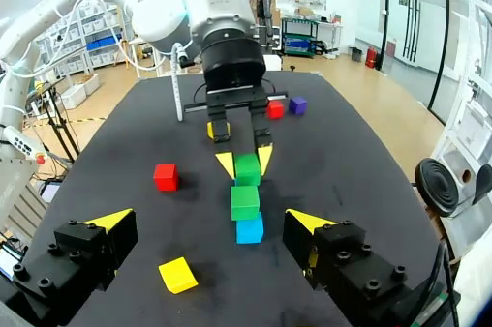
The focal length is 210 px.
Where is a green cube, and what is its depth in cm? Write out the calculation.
Position in the image: (244, 196)
Edge pixels: (230, 203), (259, 203)
Span in the image = 259 - 230 = 29 px
True span: about 3.0 cm
Distance = focal length * true span / span in the image = 210 * 3.0 / 29 = 21.7 cm
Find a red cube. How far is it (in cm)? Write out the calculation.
Position in the image: (167, 176)
Edge pixels: (166, 163), (166, 191)
Span in the image = 191 - 163 = 28 px
True span: about 4.2 cm
Distance = focal length * true span / span in the image = 210 * 4.2 / 28 = 31.5 cm
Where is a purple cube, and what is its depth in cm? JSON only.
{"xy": [298, 104], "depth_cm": 44.0}
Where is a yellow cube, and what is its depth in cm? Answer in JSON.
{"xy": [177, 276], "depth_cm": 17.3}
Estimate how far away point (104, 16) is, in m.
3.319
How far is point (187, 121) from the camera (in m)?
0.459
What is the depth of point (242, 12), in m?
0.232
